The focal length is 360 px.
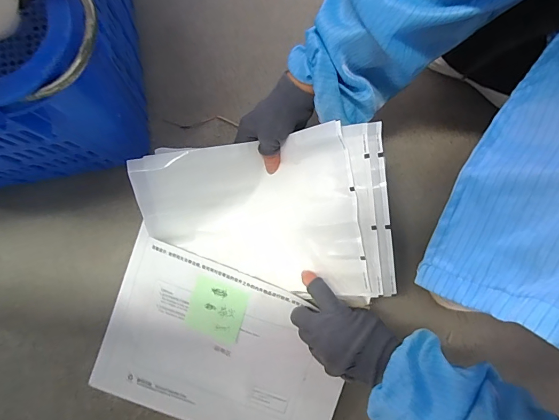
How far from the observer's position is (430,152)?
571 mm

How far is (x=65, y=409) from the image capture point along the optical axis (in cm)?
49.6

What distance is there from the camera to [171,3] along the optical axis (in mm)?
594

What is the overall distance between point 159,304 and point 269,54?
0.423m

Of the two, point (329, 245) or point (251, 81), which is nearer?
point (329, 245)

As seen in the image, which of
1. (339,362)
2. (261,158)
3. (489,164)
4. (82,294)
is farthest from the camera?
(82,294)

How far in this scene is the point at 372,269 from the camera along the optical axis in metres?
0.410

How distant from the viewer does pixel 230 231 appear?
1.609 feet

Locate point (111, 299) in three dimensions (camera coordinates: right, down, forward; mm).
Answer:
(-242, 129, 525)

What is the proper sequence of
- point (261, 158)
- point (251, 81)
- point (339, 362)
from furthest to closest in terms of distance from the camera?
1. point (251, 81)
2. point (261, 158)
3. point (339, 362)

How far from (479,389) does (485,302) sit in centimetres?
14.9

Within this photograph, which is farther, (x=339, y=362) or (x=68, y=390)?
(x=68, y=390)

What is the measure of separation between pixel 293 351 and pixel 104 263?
300 millimetres

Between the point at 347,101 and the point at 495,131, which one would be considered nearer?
the point at 495,131

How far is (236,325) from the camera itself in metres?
0.475

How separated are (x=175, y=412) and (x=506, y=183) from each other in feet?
1.602

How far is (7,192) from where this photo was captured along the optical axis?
542mm

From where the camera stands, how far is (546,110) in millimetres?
239

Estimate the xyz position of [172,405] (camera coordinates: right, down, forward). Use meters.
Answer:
(-0.146, 0.267, 0.497)

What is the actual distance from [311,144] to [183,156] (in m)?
0.159

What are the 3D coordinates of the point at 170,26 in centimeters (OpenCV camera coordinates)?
(-17.8, -29.7, 59.0)

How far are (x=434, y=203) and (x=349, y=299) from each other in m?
0.228

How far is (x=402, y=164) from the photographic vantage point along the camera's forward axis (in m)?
0.568
